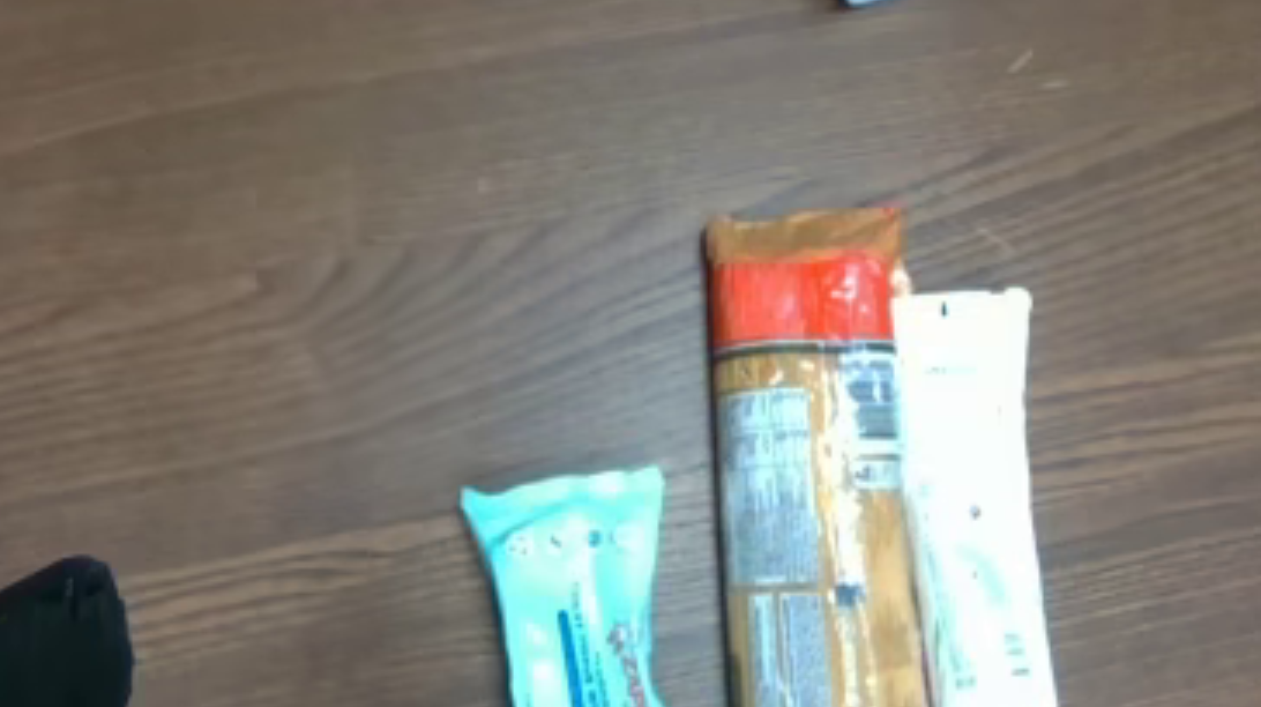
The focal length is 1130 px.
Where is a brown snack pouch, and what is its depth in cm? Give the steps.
Position in the image: (805, 272)
Edge pixels: (725, 538), (905, 526)
Apparent size = √((905 − 725)² + (538 − 526)²) = 180 px
True size ≈ 7.5 cm
Depth = focal length × true size / apparent size = 1130 × 7.5 / 180 = 47.1 cm
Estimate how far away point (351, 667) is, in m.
0.464
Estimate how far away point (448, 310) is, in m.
0.518
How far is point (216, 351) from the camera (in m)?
0.500
